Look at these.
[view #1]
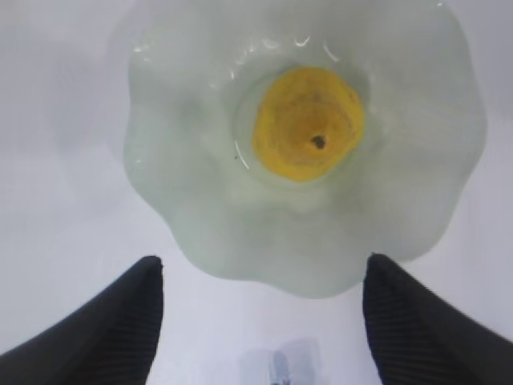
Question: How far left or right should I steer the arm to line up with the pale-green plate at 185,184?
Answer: 5.6 cm left

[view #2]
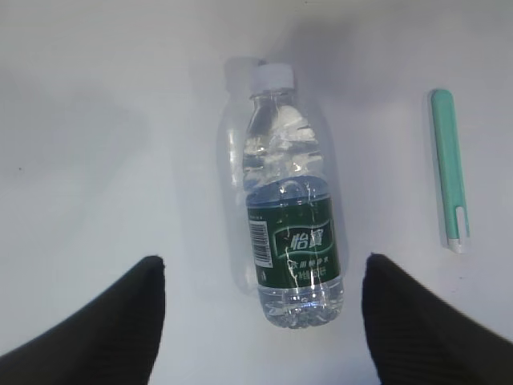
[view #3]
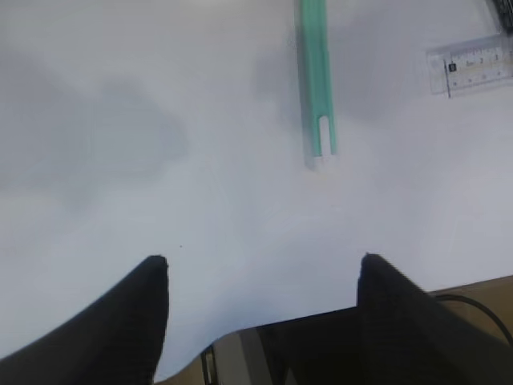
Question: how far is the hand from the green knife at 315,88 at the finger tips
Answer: 16.0 cm

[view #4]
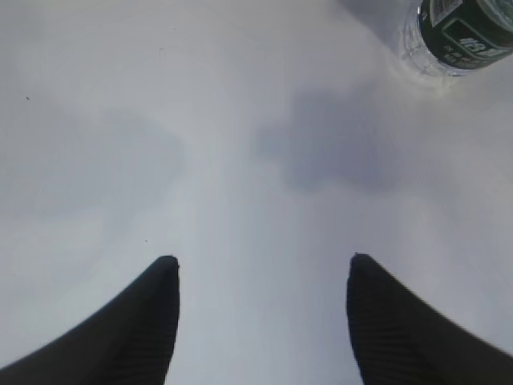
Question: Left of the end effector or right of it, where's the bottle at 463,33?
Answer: Right

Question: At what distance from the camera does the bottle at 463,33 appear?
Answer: 20.5 cm

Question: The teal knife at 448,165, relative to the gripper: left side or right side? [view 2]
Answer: Right

